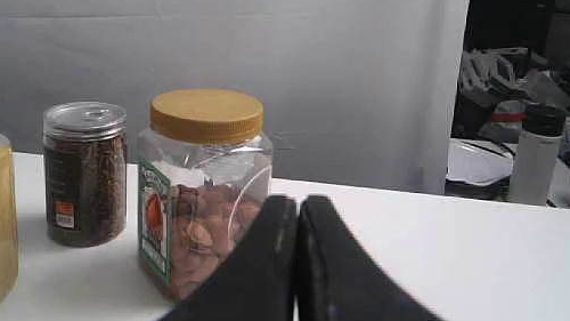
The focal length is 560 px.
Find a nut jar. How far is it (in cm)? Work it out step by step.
Position in the image: (205, 152)
Opposite edges: (138, 194), (267, 194)
Apparent size = 267 - 138 = 129 px
Actual size ≈ 11.1 cm
Distance from the camera = focal length * actual size / apparent size = 560 * 11.1 / 129 = 48.2 cm
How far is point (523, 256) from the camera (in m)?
0.592
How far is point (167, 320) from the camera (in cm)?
6.9
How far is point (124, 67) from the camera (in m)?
0.958
